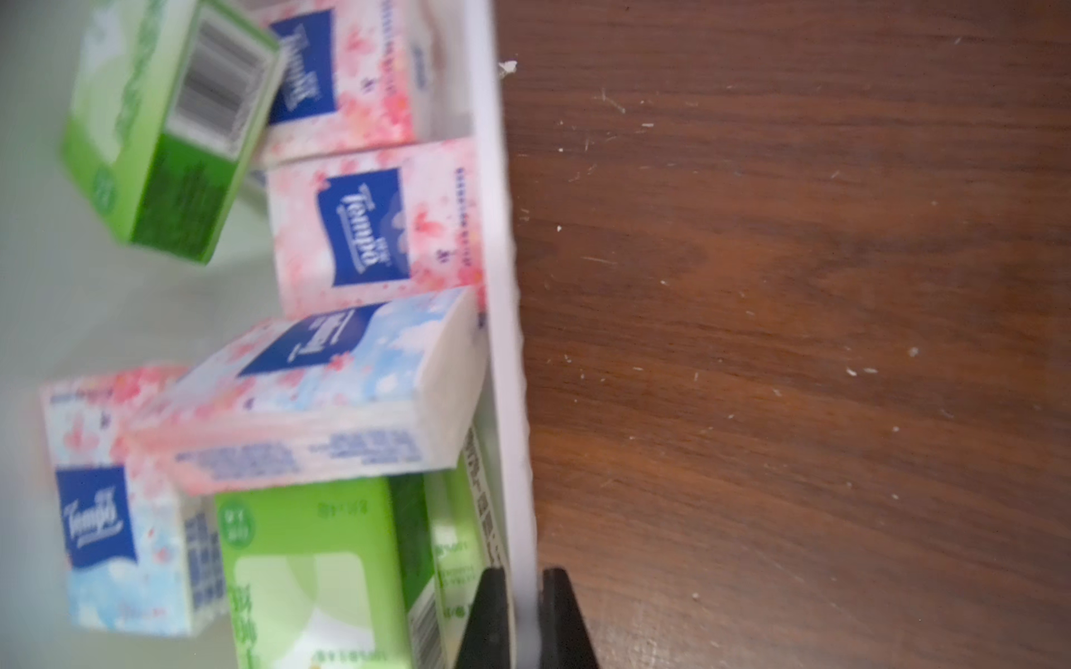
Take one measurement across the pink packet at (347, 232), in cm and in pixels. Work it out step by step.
Actual size ≈ 6.0 cm
Opposite edges: (274, 242), (480, 214)
Size in pixels = sqrt((480 - 274)^2 + (242 - 214)^2) = 208 px
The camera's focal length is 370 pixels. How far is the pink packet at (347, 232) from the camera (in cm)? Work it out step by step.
Depth = focal length * actual size / size in pixels = 370 * 6.0 / 208 = 10.7 cm
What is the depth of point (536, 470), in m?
0.147
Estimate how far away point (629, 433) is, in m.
0.142
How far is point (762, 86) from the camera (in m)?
0.136
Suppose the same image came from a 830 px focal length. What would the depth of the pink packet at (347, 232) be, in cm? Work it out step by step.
Depth = focal length * actual size / size in pixels = 830 * 6.0 / 208 = 23.9 cm
